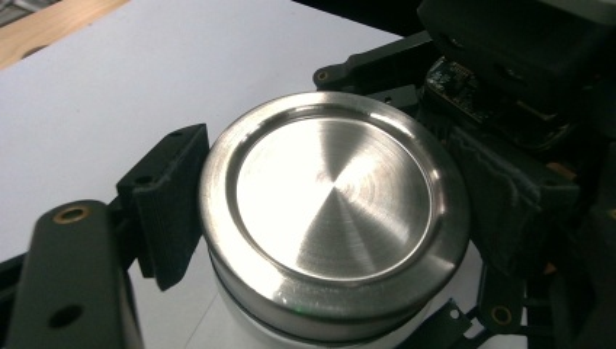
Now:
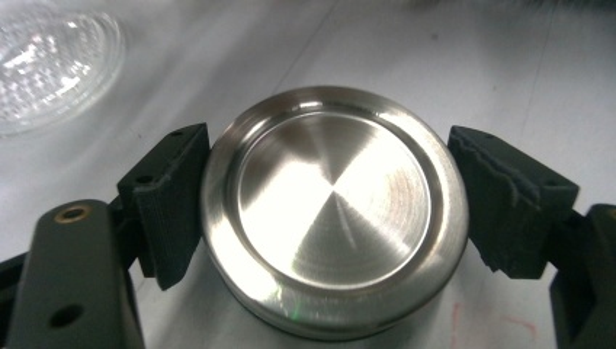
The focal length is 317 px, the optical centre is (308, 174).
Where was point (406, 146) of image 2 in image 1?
moved
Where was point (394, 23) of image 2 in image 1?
hidden
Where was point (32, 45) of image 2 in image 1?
hidden
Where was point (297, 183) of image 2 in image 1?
moved
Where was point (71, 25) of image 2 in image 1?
hidden
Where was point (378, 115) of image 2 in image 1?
moved
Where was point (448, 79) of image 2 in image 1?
hidden
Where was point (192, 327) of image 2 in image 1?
out of view
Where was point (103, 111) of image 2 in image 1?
hidden
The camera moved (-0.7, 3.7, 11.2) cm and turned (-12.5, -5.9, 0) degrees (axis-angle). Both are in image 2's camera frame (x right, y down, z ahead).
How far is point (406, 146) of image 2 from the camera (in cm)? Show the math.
Match in image 1: it moved, so can't triangulate
Depth: about 8.6 cm
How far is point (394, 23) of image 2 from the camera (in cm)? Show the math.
Match in image 1: hidden, so can't triangulate
Depth: about 13.8 cm
